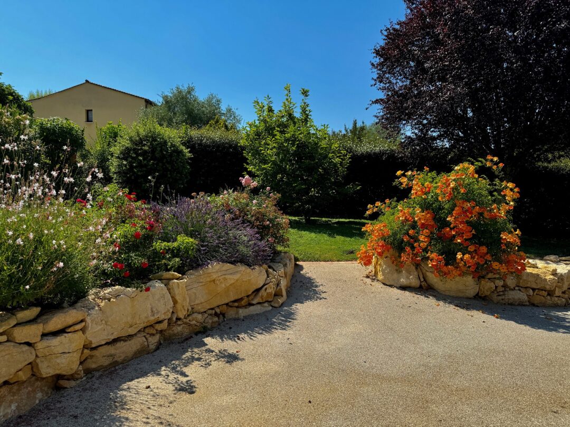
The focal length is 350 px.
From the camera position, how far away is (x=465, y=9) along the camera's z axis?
26.5 feet

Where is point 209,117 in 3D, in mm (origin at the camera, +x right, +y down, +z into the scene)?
(-5101, -6487, 23391)

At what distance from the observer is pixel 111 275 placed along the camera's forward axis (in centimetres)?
322

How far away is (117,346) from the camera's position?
287cm

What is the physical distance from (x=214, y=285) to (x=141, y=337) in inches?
34.8

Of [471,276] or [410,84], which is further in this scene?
[410,84]

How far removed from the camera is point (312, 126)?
1003 cm

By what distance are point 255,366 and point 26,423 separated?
1542 millimetres

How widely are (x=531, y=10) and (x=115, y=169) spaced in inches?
406

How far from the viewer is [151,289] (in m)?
3.15

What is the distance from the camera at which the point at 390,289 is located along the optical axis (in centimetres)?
489

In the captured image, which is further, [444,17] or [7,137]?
[444,17]

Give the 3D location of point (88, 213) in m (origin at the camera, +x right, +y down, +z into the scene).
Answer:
(-2.13, 0.00, 3.77)

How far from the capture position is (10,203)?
9.68 feet

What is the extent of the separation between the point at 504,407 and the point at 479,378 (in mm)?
350

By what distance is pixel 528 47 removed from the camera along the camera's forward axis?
24.6 feet

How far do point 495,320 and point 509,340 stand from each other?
0.55m

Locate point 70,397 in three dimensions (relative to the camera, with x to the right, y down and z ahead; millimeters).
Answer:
(-1482, 1274, 2398)

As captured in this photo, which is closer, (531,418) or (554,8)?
(531,418)

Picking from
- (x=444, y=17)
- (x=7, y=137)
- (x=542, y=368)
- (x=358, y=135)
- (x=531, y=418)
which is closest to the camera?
(x=531, y=418)

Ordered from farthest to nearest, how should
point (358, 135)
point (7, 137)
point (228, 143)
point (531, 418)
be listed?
point (358, 135) > point (228, 143) > point (7, 137) > point (531, 418)

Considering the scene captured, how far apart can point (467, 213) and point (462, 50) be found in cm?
548

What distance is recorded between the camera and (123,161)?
8.91 meters
